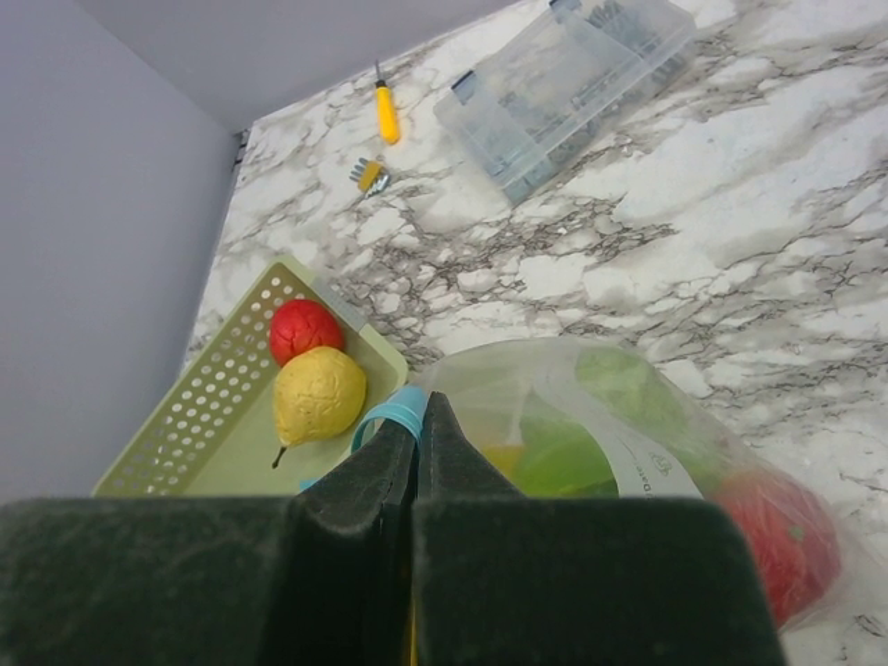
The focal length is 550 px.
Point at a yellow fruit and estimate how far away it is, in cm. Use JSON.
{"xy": [322, 385], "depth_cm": 43.2}
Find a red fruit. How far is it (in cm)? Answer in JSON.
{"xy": [303, 326], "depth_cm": 47.4}
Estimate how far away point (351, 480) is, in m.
0.088
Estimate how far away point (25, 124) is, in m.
0.581
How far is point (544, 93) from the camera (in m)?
0.503
